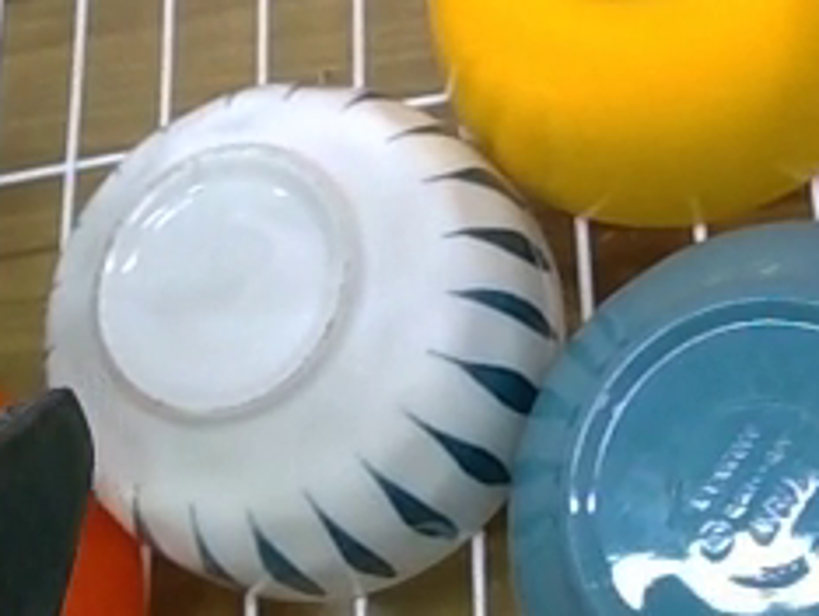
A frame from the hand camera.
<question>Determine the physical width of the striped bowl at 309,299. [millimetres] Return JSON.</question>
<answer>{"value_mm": 101}</answer>
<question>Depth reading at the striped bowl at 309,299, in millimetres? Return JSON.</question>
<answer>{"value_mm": 259}</answer>
